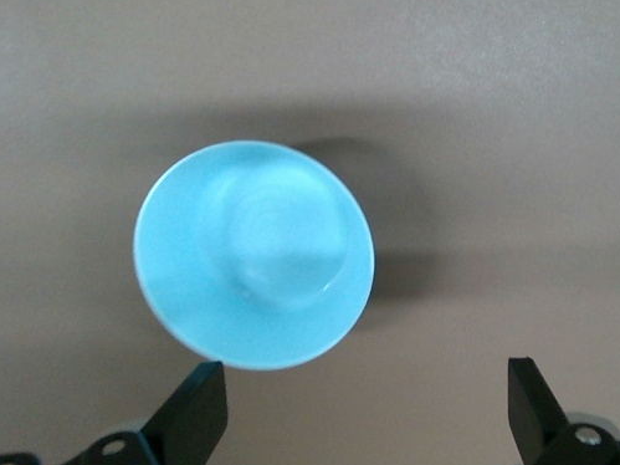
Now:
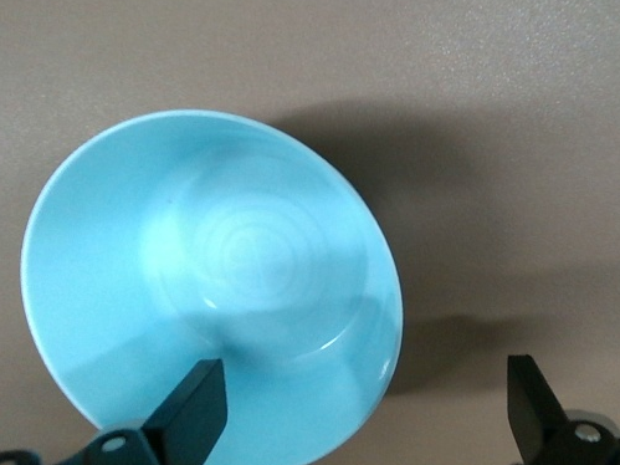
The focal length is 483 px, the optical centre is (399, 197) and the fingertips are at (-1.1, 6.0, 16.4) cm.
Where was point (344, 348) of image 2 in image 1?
[329, 294]
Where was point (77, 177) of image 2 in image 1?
[168, 182]
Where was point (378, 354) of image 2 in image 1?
[354, 297]
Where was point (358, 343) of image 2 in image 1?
[340, 292]
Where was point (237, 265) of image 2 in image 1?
[261, 234]
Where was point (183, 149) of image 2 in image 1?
[240, 156]
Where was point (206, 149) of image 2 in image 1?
[254, 157]
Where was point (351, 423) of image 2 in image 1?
[335, 336]
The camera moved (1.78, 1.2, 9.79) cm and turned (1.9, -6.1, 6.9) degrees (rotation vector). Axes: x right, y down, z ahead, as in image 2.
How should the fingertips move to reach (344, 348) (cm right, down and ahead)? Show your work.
Match in image 1: (329, 294)
Lens distortion: small
With the camera's turn undone = (329, 294) rotated by (-1.9, 6.1, -6.9) degrees = (394, 315)
Parallax in x = 394 - 344 = 50 px
Pixels from centre = 394 - 399 = -5 px
Depth = (focal length × move right - pixels from centre × move ahead) / parallax = (483 × 1.78 - (-5) × 9.79) / 50 = (859.74 - (-48.95)) / 50 = 908.69 / 50 = 18.2 cm
Right of the camera = (x - centre x) × depth / focal length = (344 - 399) × 18.2 / 483 = -2.1 cm
Down from the camera = (y - centre y) × depth / focal length = (348 - 197) × 18.2 / 483 = 5.7 cm
Offset = (right, down, depth) - fingertips = (-2.1, 5.7, 18.2) - (-1.1, 6.0, 16.4) = (-1.0, -0.3, 1.8) cm
Between the fingers? no
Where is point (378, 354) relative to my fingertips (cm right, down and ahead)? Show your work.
Match in image 1: (354, 297)
Lens distortion: small
With the camera's turn undone = (354, 297) rotated by (-1.9, 6.1, -6.9) degrees = (419, 315)
Parallax in x = 419 - 378 = 41 px
Pixels from centre = 419 - 399 = 20 px
Depth = (focal length × move right - pixels from centre × move ahead) / parallax = (483 × 1.78 - 20 × 9.79) / 41 = (859.74 - 195.8) / 41 = 663.94 / 41 = 16.2 cm
Right of the camera = (x - centre x) × depth / focal length = (378 - 399) × 16.2 / 483 = -0.7 cm
Down from the camera = (y - centre y) × depth / focal length = (354 - 197) × 16.2 / 483 = 5.3 cm
Offset = (right, down, depth) - fingertips = (-0.7, 5.3, 16.2) - (-1.1, 6.0, 16.4) = (0.4, -0.7, -0.2) cm
Between the fingers? yes
